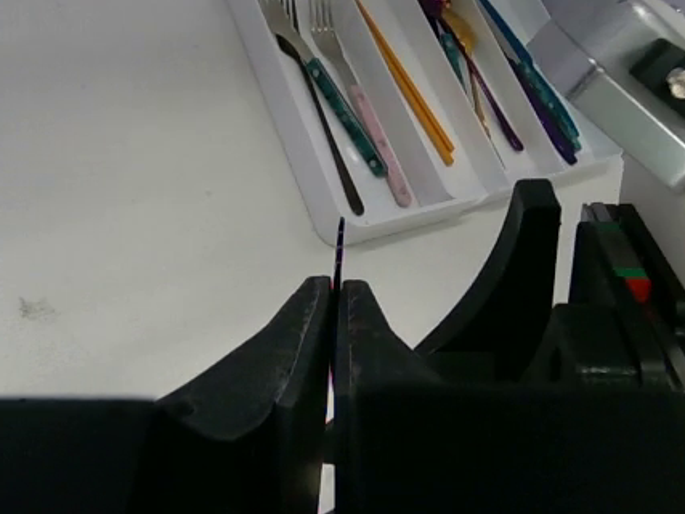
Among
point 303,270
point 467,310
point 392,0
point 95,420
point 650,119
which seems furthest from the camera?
point 392,0

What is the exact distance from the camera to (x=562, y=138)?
0.65 m

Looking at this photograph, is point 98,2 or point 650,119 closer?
point 650,119

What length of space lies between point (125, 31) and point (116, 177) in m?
0.13

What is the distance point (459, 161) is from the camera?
0.57 meters

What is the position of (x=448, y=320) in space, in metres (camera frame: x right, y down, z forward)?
(0.034, 0.020, 0.201)

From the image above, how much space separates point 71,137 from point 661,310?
39.3cm

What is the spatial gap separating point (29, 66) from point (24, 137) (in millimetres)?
56

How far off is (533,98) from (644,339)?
1.868ft

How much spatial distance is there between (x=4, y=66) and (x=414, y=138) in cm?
31.5

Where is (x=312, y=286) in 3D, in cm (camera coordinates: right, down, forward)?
(-0.6, 0.6, 13.6)

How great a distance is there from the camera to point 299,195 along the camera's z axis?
0.49 meters

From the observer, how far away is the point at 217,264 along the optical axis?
43.9 cm

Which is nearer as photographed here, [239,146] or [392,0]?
[239,146]

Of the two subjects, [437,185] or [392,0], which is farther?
[392,0]

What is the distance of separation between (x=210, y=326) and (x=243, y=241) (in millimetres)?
68

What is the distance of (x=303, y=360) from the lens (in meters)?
0.10

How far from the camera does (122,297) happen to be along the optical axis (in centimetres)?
40.2

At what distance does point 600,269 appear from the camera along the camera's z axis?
15.0 centimetres

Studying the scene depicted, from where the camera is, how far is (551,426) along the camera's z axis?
0.108 ft

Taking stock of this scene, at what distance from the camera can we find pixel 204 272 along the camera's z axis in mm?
433

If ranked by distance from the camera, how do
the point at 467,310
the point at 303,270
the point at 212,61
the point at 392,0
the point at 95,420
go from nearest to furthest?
the point at 95,420 < the point at 467,310 < the point at 303,270 < the point at 212,61 < the point at 392,0

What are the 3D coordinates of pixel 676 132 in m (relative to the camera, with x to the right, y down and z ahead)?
(0.068, -0.025, 0.124)
